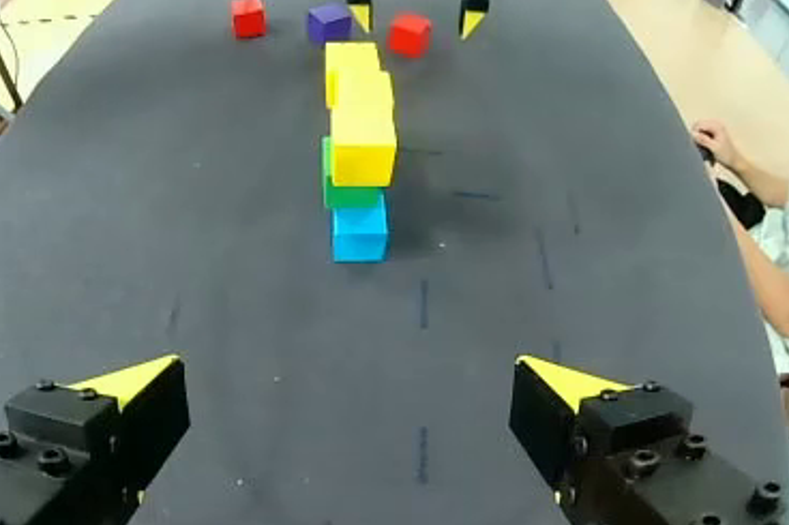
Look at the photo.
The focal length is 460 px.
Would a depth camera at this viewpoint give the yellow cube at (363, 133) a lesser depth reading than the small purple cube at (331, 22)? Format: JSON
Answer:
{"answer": "yes"}
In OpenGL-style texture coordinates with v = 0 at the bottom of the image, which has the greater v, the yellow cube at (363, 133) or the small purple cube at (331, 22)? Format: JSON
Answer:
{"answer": "the small purple cube"}
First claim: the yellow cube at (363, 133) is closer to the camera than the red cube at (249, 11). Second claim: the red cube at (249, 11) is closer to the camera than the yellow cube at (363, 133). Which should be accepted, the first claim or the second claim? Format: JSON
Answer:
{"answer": "the first claim"}
